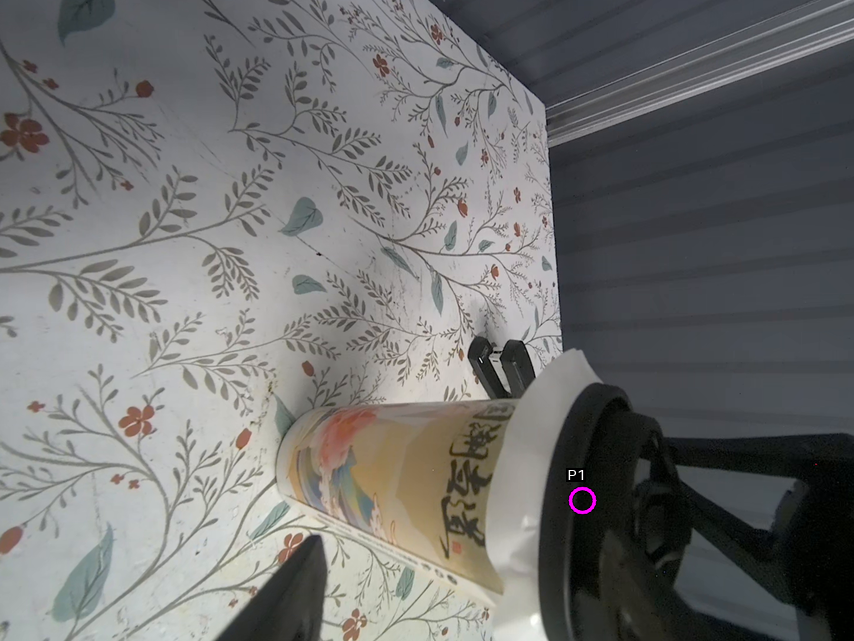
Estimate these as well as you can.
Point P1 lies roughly 3.8 cm from the fingertips.
